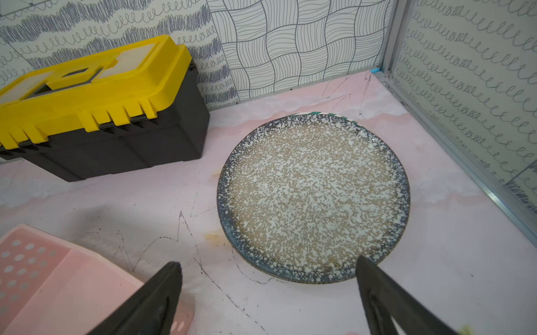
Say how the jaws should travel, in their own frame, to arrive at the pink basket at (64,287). left 30.7 centimeters, then down 19.7 centimeters, then forward 11.1 centimeters
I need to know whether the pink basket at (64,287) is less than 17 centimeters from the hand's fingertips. no
